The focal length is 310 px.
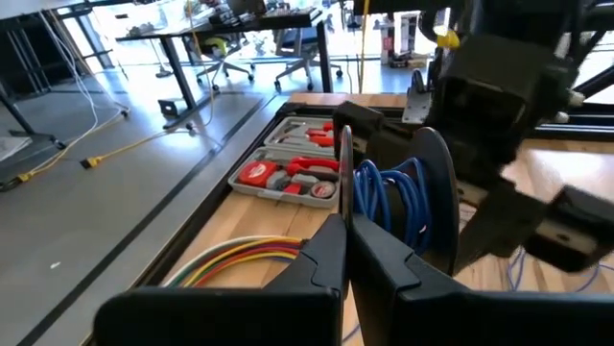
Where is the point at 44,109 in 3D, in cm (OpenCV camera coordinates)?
(-315.6, -79.4, 365.6)

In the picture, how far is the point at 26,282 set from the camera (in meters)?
1.617

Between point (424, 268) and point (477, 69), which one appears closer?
point (424, 268)

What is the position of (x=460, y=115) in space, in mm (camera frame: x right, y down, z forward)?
(96, -38, 197)

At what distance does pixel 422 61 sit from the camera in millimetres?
3221

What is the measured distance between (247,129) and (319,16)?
1.077 m

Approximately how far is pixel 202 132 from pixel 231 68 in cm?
115.2

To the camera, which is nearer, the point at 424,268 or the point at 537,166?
the point at 424,268

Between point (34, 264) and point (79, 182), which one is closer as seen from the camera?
point (34, 264)

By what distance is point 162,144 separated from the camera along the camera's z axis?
8.684 ft

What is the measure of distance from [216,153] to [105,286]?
1186mm

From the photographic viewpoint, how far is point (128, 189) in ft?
7.112

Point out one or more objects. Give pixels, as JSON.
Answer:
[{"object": "black spool", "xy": [436, 192]}]

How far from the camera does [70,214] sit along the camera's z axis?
202.3 centimetres

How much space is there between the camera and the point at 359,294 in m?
0.082

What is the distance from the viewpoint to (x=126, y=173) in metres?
2.347

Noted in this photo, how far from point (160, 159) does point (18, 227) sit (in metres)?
0.962

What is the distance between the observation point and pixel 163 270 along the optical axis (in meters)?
0.444
